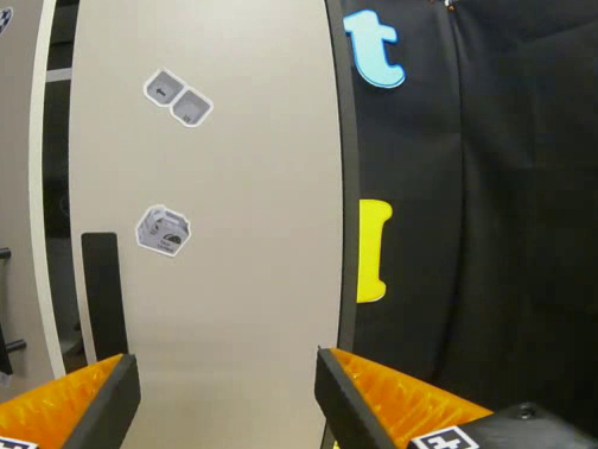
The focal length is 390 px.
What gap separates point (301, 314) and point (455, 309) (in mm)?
1000

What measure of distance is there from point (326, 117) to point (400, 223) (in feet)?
2.642

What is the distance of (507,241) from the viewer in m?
0.995

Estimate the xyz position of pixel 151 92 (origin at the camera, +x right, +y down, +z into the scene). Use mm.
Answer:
(-131, -137, 307)

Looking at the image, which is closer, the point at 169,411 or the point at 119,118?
the point at 119,118

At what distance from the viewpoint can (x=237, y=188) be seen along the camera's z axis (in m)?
0.338

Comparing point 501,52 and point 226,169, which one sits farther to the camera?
point 501,52

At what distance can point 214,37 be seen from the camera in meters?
0.317

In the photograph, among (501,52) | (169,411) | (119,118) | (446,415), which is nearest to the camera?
(446,415)

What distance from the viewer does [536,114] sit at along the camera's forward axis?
842mm

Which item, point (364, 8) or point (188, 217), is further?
point (364, 8)

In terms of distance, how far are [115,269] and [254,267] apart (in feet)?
0.418

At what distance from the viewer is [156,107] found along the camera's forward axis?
12.21 inches

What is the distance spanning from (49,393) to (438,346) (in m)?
1.323

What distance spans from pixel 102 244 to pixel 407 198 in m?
0.946

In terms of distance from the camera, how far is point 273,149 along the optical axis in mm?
343

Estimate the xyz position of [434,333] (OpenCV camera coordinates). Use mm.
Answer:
(475, 417, 1194)

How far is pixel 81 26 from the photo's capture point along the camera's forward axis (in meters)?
0.281

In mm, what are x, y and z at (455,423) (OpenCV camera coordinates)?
(48, 64, 88)

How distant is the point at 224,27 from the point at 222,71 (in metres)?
0.055

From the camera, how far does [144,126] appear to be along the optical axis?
1.015 feet

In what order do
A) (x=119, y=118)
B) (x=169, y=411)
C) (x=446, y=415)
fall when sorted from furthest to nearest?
(x=169, y=411)
(x=119, y=118)
(x=446, y=415)

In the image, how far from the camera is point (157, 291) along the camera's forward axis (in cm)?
33.0
